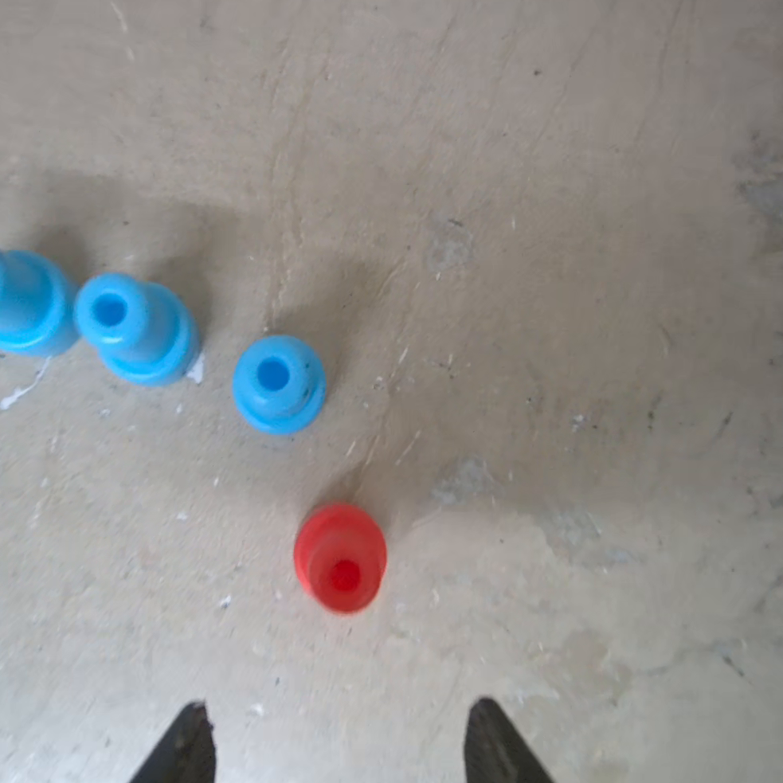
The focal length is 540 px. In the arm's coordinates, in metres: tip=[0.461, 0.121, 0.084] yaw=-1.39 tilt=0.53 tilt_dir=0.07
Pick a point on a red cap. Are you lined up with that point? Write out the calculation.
Red cap: pixel (342, 546)
Where the gripper would land: (324, 621)
Gap right in the picture ≈ 0.002 m
Gap up in the picture ≈ 0.027 m
Picture right, in the arm's axes = (cos(yaw), sin(yaw)) = (cos(-1.39), sin(-1.39)) = (0.180, -0.984)
Picture up, in the arm's axes = (-sin(yaw), cos(yaw)) = (0.984, 0.180)
Move = gap right × picture right + gap up × picture up = 0.002 × (0.180, -0.984) + 0.027 × (0.984, 0.180) = (0.027, 0.003) m
Goal = tip + move = (0.461, 0.121) + (0.027, 0.003) = (0.488, 0.124) m
Length of the move = √(0.027² + 0.003²) = 0.027 m
Lined up (within 0.02 m)? 0.027 ≥ 0.02, so no
